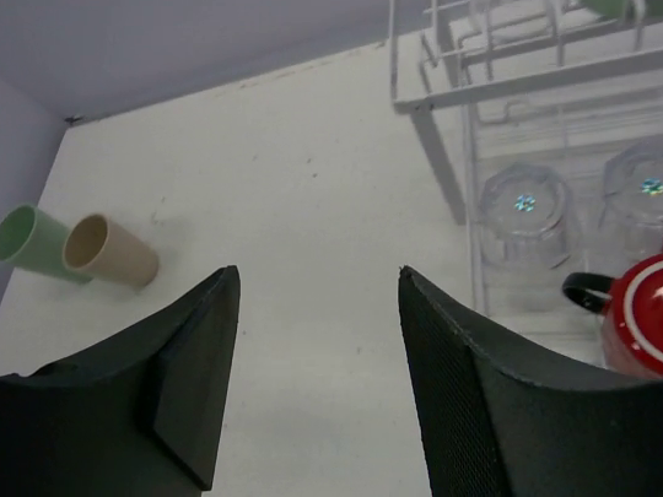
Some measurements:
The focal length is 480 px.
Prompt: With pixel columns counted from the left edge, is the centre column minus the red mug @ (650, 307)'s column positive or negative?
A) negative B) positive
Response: A) negative

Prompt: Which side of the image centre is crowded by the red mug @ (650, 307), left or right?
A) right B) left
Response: A) right

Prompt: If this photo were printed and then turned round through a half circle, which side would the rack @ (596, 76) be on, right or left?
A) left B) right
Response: A) left

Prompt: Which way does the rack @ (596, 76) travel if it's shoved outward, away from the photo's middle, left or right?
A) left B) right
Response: B) right

